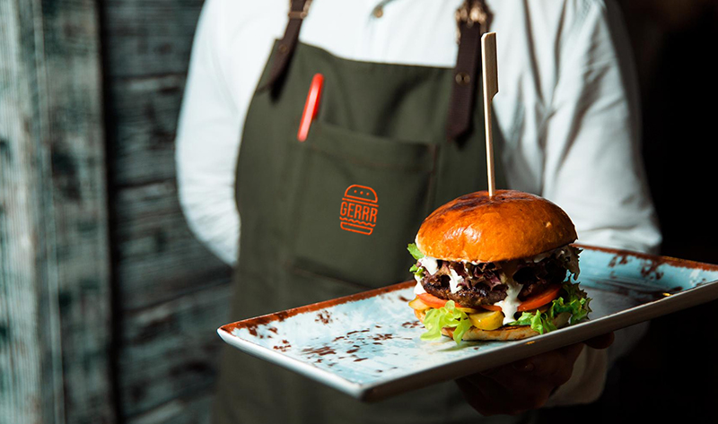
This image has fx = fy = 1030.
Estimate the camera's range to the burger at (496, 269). Approximately 76.8 cm.
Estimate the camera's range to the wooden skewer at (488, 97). Approximately 73.5 cm.
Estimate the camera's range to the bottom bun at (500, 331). Approximately 76.4 cm.
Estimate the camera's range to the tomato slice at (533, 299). Approximately 76.4 cm.
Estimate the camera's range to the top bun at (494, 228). Approximately 75.0 cm.
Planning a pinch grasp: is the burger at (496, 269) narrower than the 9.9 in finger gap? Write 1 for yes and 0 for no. 1
